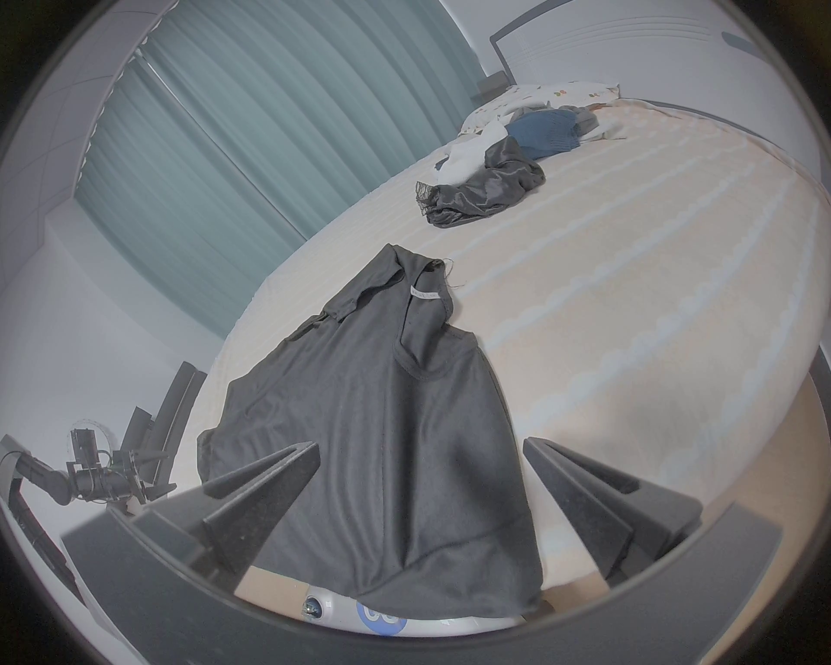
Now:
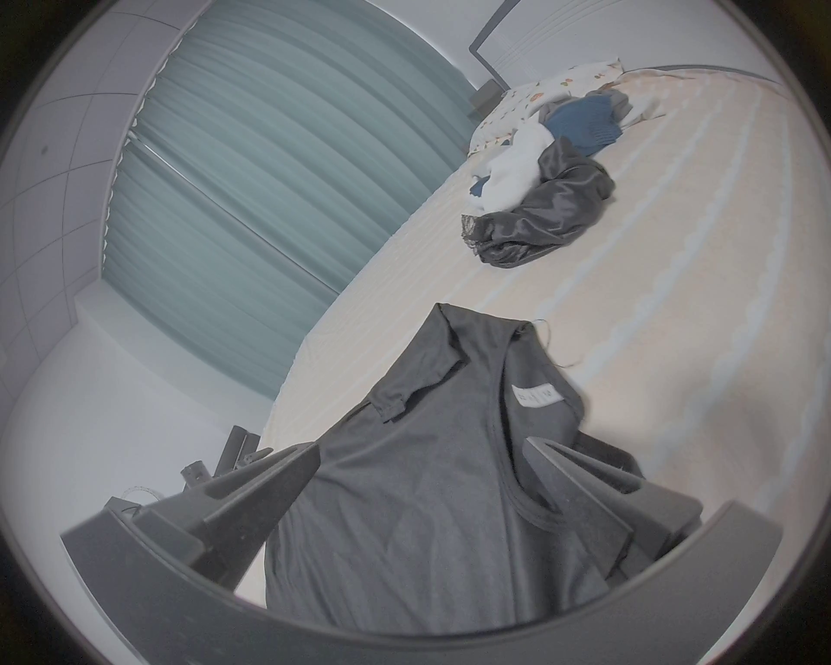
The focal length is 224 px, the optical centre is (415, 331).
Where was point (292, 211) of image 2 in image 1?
[278, 151]
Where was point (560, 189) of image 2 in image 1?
[493, 175]
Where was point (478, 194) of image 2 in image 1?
[438, 168]
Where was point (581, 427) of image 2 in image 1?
[449, 321]
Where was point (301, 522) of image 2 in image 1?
[245, 416]
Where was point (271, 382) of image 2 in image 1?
[225, 322]
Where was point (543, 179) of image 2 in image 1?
[485, 166]
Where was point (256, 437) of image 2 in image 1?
[203, 374]
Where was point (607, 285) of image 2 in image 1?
[499, 243]
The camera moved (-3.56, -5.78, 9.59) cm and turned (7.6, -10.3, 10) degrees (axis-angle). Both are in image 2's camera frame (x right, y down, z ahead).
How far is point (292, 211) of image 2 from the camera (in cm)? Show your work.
Same point in image 1: (278, 151)
Lens distortion: too large to triangulate
Depth by eye ≈ 128.5 cm
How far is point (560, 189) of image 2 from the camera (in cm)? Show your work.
Same point in image 1: (493, 175)
Lens distortion: too large to triangulate
Depth by eye ≈ 20.7 cm
